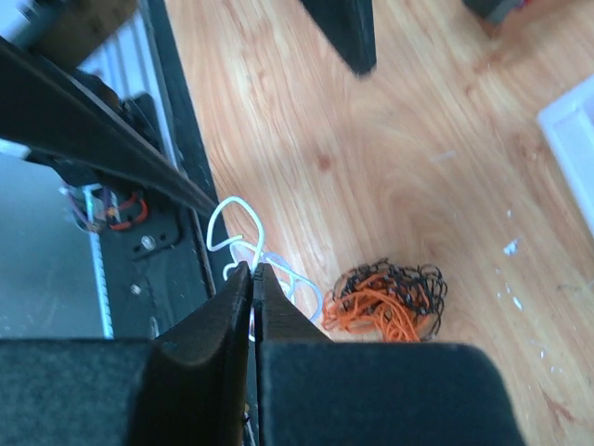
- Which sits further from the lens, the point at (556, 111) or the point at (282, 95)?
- the point at (282, 95)
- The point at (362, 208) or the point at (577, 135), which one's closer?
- the point at (577, 135)
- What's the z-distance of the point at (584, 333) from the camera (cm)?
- 29.5 centimetres
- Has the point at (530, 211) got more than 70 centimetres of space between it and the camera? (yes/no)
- no
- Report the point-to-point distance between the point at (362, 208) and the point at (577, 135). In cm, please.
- 16.4 centimetres
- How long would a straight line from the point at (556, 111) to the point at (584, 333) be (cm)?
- 16.0 centimetres
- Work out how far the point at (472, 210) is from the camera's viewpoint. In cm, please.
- 33.7 centimetres
